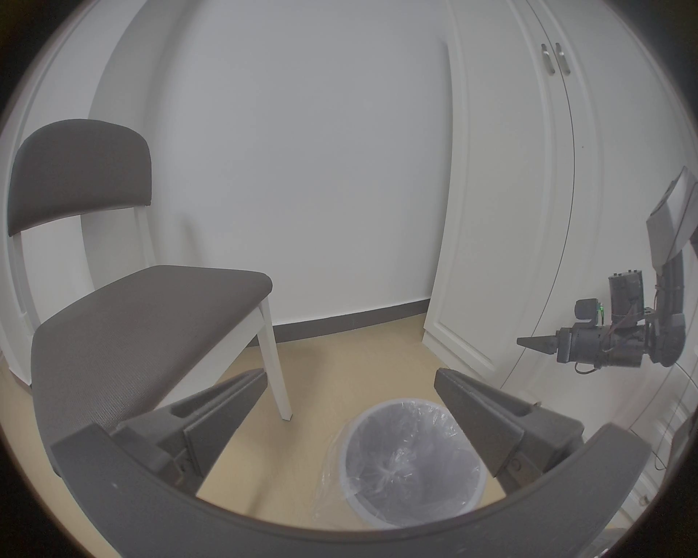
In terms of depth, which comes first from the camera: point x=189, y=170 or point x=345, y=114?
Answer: Point x=189, y=170 is closest.
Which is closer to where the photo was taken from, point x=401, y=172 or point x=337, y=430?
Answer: Point x=337, y=430, by the look of it.
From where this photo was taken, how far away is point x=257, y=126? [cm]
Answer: About 46.8 cm from the camera.
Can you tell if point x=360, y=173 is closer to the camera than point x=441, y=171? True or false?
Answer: true
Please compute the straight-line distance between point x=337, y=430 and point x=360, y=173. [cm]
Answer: Around 85.5 cm, point to point.
